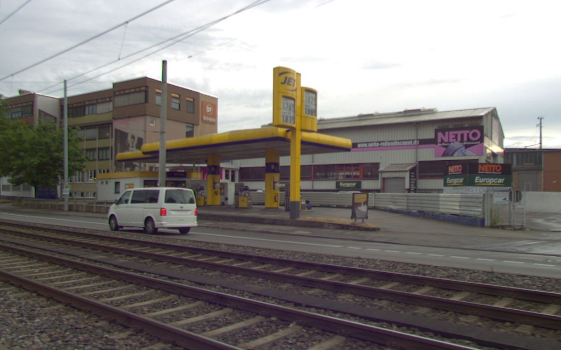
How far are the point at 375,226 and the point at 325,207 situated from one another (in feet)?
58.6

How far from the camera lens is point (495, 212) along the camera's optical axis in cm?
2127

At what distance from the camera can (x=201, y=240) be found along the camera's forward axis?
16.8m

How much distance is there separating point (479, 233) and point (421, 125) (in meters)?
32.0

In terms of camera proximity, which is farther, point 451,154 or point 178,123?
point 178,123

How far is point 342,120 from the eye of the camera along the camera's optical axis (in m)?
62.1

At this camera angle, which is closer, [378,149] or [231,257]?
[231,257]

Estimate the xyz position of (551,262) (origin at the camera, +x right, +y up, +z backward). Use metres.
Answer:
(7.19, -2.26, -11.55)

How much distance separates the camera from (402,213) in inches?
1169

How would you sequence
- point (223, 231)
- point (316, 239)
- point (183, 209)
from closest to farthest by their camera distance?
1. point (183, 209)
2. point (316, 239)
3. point (223, 231)

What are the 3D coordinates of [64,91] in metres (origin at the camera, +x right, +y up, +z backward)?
(-20.23, 7.62, -42.73)

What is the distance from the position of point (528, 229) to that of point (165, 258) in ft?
56.2

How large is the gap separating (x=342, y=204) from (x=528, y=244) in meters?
21.8

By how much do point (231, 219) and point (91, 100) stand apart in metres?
51.3

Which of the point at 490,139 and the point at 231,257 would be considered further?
the point at 490,139

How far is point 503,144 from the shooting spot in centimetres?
5826

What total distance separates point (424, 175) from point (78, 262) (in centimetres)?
4285

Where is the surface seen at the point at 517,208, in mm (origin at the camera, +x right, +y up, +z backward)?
(11099, -1522, -20490)

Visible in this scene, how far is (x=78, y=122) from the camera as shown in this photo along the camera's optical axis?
233 ft

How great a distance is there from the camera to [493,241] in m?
16.4

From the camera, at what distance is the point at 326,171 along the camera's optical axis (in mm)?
55179

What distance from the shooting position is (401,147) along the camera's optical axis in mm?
50121

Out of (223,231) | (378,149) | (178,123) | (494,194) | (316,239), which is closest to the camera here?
(316,239)
